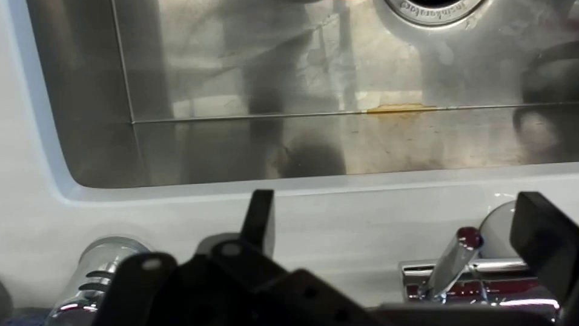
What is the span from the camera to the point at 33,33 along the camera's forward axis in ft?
0.778

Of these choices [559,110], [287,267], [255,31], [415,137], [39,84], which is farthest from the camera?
[559,110]

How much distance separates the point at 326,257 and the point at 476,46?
0.893 ft

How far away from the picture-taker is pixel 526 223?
0.147 meters

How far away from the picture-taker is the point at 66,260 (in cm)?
27.4

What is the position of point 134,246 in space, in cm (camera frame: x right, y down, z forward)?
(-9.0, 4.8, 26.3)

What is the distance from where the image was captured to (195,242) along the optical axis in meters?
0.275

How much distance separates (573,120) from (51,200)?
43.5cm

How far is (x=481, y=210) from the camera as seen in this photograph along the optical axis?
28.3cm

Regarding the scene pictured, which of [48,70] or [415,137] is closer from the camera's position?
[48,70]

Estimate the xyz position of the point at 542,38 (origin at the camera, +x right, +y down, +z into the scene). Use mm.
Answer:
(248, -122, 424)

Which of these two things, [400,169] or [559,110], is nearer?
[400,169]

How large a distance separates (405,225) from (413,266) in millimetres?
55

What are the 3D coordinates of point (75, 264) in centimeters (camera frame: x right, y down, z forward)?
(-12.9, 6.1, 27.5)

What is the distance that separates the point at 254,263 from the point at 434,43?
0.369m

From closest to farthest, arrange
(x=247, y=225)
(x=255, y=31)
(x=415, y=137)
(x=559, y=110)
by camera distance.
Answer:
1. (x=247, y=225)
2. (x=415, y=137)
3. (x=255, y=31)
4. (x=559, y=110)

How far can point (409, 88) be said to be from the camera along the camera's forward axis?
43.3 centimetres

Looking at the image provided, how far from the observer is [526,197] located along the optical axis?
0.481 feet

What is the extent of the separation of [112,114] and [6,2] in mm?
173

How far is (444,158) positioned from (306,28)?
0.178m

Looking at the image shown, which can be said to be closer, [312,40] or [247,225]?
[247,225]

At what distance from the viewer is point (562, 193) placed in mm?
289

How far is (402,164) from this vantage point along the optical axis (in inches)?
12.15
